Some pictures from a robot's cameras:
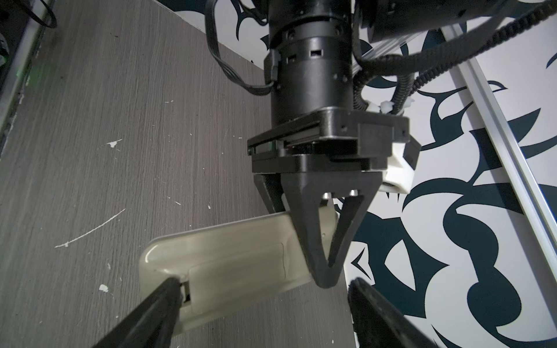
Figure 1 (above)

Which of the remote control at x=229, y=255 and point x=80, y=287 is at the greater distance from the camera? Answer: Point x=80, y=287 is further.
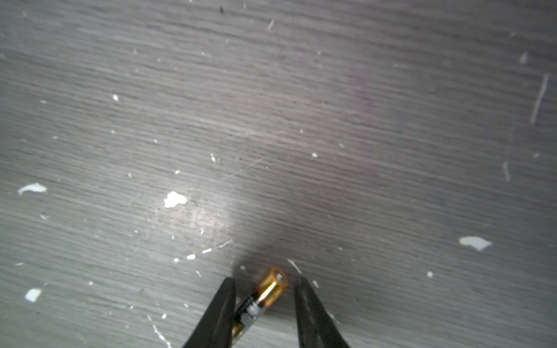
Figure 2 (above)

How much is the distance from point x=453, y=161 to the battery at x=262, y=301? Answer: 0.099 m or so.
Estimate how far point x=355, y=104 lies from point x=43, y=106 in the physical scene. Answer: 0.140 m
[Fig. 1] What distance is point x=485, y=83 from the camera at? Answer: It's roughly 0.436 m from the lens.
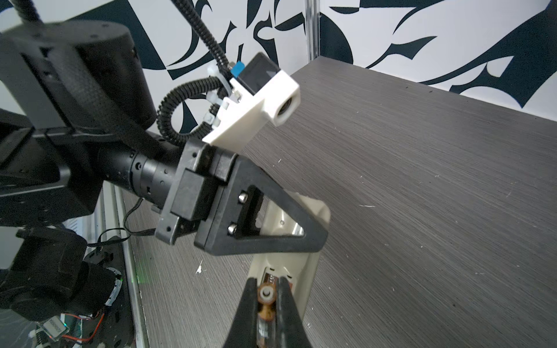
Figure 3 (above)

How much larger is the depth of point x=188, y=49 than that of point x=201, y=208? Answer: Depth difference is 0.375 m.
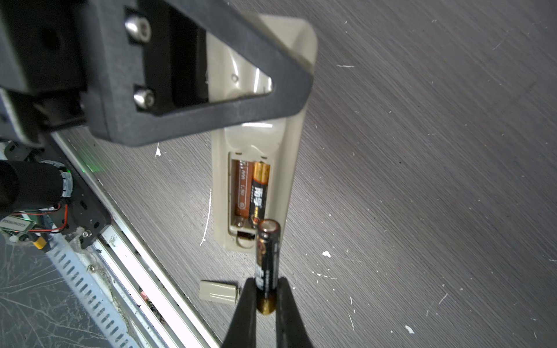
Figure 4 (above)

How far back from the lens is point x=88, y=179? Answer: About 0.305 m from the camera.
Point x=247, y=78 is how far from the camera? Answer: It's 0.083 m away.
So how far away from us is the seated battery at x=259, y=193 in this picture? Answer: It's roughly 0.113 m from the lens.
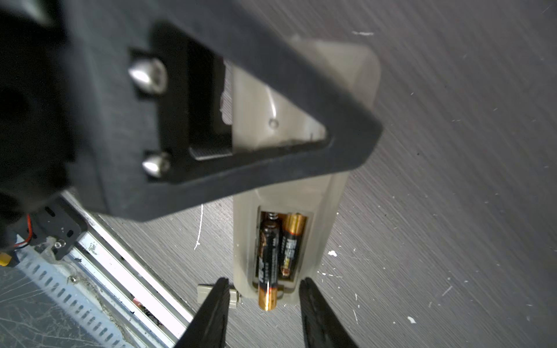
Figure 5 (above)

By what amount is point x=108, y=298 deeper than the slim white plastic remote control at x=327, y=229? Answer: About 0.178 m.
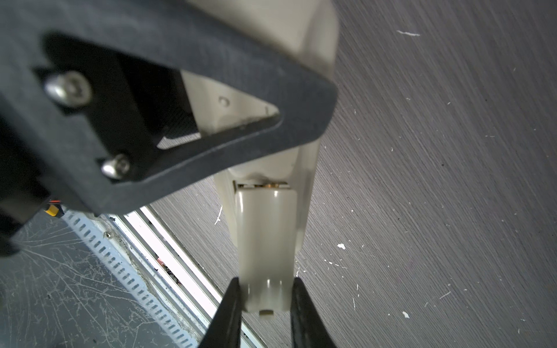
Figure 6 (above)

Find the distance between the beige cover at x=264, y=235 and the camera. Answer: 0.078 m.
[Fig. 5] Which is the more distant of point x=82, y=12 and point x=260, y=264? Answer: Point x=260, y=264 sits farther back.
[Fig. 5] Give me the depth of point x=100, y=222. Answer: About 0.260 m.
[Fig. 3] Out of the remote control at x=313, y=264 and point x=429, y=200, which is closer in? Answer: The nearer one is the remote control at x=313, y=264.
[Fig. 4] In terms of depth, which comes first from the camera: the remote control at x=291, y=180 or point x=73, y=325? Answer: The remote control at x=291, y=180, it seems.
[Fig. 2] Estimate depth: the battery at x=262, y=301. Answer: I'd say 0.090 m.
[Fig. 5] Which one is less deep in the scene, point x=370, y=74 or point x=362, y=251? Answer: Point x=370, y=74 is nearer the lens.
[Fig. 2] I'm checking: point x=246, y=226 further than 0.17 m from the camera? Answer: No
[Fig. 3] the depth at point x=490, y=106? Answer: It's about 0.377 m away.
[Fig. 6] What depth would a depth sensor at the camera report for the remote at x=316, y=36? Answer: Its depth is about 0.051 m.
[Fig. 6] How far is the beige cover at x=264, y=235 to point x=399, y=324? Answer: The distance is about 0.335 m.
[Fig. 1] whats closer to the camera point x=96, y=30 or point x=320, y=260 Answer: I'd say point x=320, y=260.
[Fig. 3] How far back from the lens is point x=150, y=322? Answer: Somewhere near 0.296 m.
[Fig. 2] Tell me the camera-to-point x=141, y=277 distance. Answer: About 0.103 m.
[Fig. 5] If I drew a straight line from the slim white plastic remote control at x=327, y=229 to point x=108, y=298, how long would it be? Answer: That's roughly 0.332 m.
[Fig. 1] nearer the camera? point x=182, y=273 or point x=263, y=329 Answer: That's point x=182, y=273.
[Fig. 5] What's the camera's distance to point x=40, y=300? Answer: It's roughly 0.273 m from the lens.
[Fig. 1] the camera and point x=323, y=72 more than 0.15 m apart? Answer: No
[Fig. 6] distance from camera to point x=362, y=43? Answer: The depth is 0.210 m.
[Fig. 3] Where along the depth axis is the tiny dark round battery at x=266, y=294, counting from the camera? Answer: Roughly 0.087 m.
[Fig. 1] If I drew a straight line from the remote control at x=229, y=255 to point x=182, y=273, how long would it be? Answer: Somewhere around 0.025 m.
